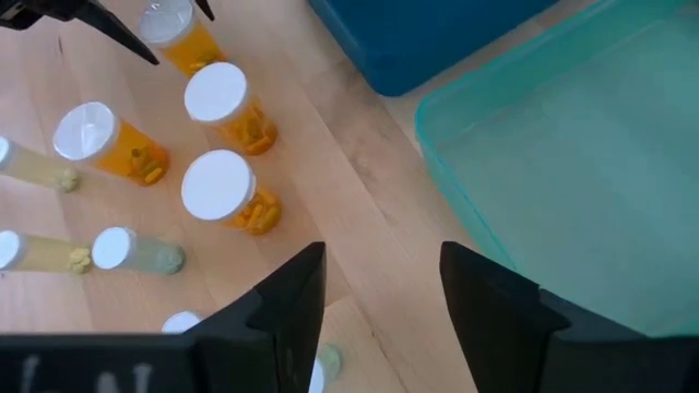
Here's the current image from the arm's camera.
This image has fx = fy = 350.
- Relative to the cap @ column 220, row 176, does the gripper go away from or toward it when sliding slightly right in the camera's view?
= away from
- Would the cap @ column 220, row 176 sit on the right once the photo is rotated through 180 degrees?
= yes
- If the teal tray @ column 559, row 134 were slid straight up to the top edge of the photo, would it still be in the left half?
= no
